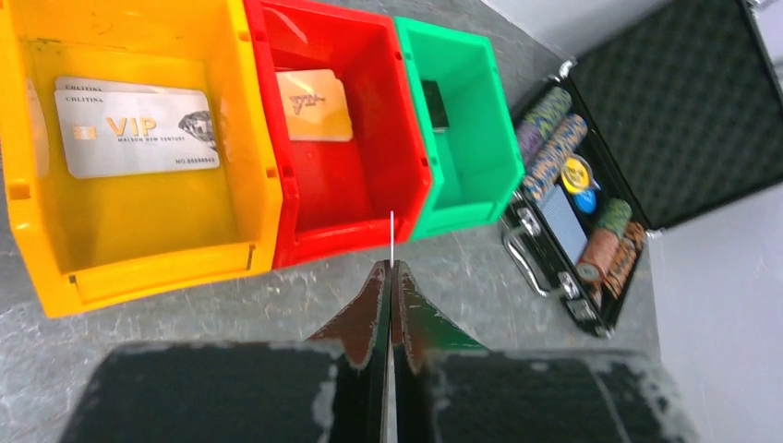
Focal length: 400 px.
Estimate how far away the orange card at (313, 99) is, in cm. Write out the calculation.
Actual size ≈ 6.3 cm
Opposite edges: (307, 70), (322, 141)
Size in the image = √((322 − 307)² + (141 − 70)²) = 73 px
Distance from the camera = focal length × actual size / size in the image = 400 × 6.3 / 73 = 34.5 cm
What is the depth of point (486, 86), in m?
0.393
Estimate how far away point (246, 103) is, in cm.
24.1
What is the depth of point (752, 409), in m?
0.565
